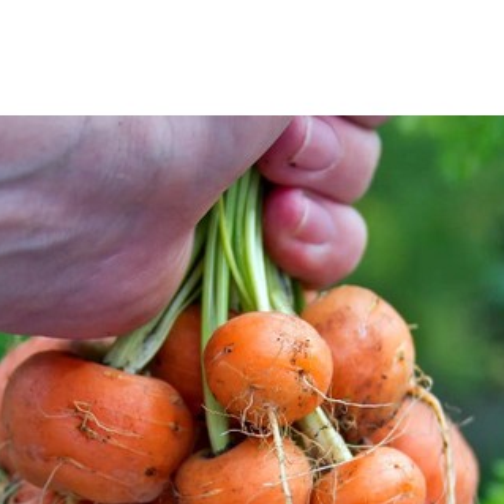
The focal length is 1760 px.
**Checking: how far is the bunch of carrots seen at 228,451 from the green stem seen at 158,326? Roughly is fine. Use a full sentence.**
The estimated distance from the green stem seen at 158,326 to the bunch of carrots seen at 228,451 is 0.03 meters.

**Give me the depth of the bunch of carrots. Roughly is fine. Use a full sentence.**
The bunch of carrots is at a depth of 0.38 meters.

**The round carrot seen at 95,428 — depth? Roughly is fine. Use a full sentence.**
From the viewpoint of this photo, the round carrot seen at 95,428 is 0.38 meters away.

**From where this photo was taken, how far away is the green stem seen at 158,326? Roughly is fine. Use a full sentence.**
Seen from the camera, the green stem seen at 158,326 lies at a depth of 0.39 meters.

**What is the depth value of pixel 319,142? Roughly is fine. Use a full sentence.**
The distance from the camera to pixel 319,142 is 0.40 meters.

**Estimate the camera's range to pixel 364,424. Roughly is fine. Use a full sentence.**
From the lens, pixel 364,424 is about 0.39 meters away.

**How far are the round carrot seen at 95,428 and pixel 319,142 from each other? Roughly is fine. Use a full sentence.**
Going straight from the round carrot seen at 95,428 to pixel 319,142 covers 0.08 meters.

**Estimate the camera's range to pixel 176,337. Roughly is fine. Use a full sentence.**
In this image, the depth of pixel 176,337 is roughly 0.39 meters.

